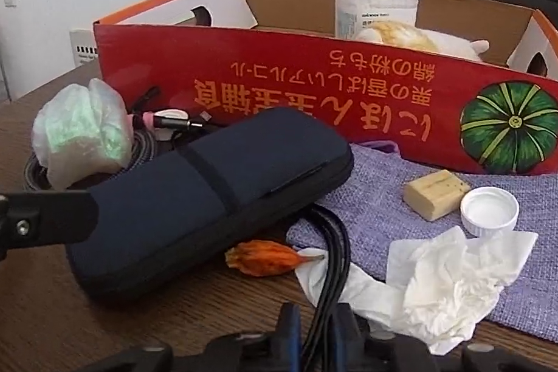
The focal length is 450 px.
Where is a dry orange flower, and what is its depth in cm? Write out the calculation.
Pixel: (263, 259)
Endpoints: (225, 258), (320, 258)
Span in pixels = 320 − 225 = 95 px
Physical span ≈ 4.1 cm
Distance from the camera = focal length × physical span ÷ span in pixels = 450 × 4.1 ÷ 95 = 19.4 cm
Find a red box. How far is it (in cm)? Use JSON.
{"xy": [327, 98], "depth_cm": 26.4}
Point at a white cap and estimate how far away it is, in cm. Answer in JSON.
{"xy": [489, 211], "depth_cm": 21.8}
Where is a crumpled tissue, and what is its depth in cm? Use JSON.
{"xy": [448, 286], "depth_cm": 16.8}
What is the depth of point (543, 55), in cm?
31.6
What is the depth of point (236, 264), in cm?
19.3
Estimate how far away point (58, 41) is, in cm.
120.4
